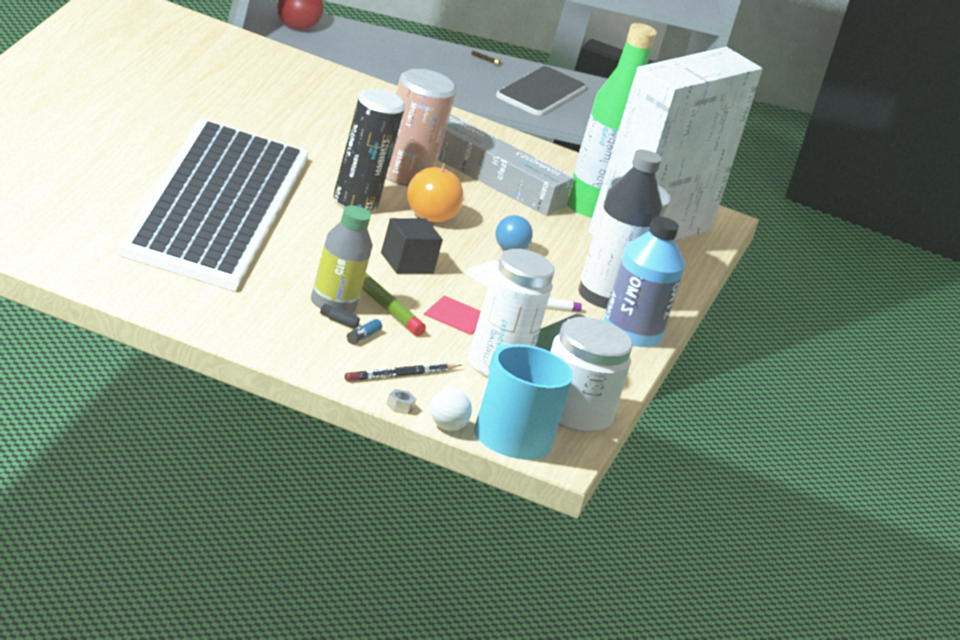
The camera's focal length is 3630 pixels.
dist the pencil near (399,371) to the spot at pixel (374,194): 1.2ft.
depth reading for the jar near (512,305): 12.3ft.
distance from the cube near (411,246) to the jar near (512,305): 0.7ft.
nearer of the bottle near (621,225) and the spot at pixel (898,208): The bottle near (621,225).
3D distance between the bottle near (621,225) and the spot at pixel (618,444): 1.0ft.
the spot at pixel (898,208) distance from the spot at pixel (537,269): 7.7ft.
